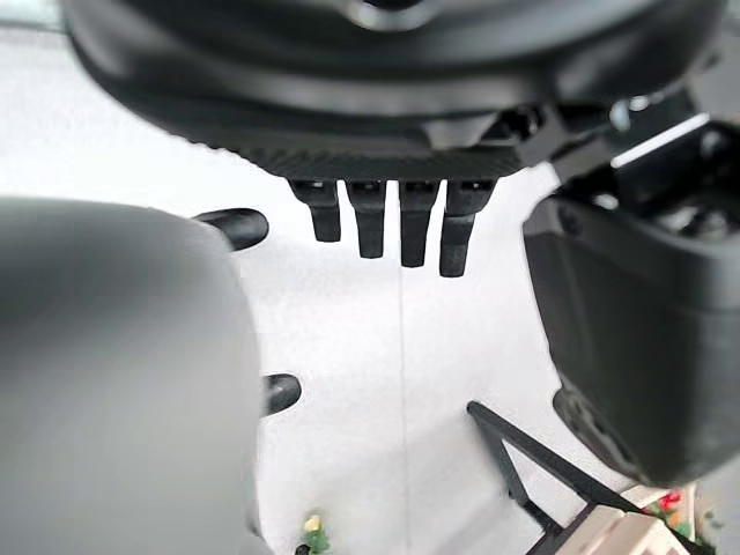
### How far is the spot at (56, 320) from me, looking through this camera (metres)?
The camera is 0.126 metres from the spot at (56, 320).

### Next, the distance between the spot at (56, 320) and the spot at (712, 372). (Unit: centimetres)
Somewhere around 19.0 centimetres.

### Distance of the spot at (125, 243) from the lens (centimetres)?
Estimated at 14.8 centimetres.

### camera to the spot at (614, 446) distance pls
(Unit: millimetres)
That's 90 millimetres.

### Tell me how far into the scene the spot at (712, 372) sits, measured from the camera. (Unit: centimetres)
6.5 centimetres from the camera.

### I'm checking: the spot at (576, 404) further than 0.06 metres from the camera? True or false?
True.

